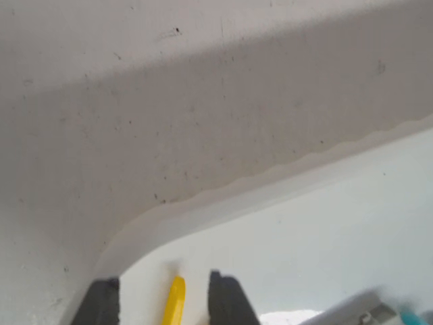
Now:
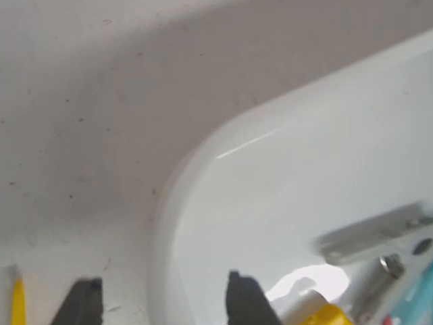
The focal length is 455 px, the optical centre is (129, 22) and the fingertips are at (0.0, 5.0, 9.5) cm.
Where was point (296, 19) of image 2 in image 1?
[247, 88]
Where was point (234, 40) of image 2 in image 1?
[172, 109]
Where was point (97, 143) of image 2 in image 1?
[9, 214]
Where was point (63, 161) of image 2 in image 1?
out of view
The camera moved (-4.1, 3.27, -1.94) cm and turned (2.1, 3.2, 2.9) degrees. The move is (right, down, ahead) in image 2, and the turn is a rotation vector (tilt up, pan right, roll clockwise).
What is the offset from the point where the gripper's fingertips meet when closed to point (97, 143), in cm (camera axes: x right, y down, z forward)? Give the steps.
Match in image 1: (9, 214)
Lens distortion: small
Without the rotation = (9, 214) rotated by (-2.1, -3.2, -2.9) degrees = (-10, 244)
Parallax in x = -10 - 97 = -107 px
Pixels from centre = -10 - 129 = -139 px
Depth = (focal length * move right - pixels from centre * move ahead) / parallax = (455 * (-4.1) - (-139) * (-1.94)) / (-107) = (-1865.5 - 269.66) / (-107) = -2135.16 / (-107) = 20.0 cm
Right of the camera ≈ -1.4 cm
Down from the camera ≈ 5.0 cm
Offset = (right, down, depth) - fingertips = (-1.4, 5.0, 20.0) - (0.0, 5.0, 9.5) = (-1.4, 0.0, 10.5) cm
Between the fingers? no
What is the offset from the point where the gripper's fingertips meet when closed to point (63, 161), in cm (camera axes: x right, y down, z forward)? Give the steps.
Match in image 1: out of view, so can't triangulate
Estimated depth ≈ 18.8 cm
Right of the camera ≈ -2.8 cm
Down from the camera ≈ 5.4 cm
Offset = (right, down, depth) - fingertips = (-2.8, 5.4, 18.8) - (0.0, 5.0, 9.5) = (-2.8, 0.4, 9.3) cm
Between the fingers? no
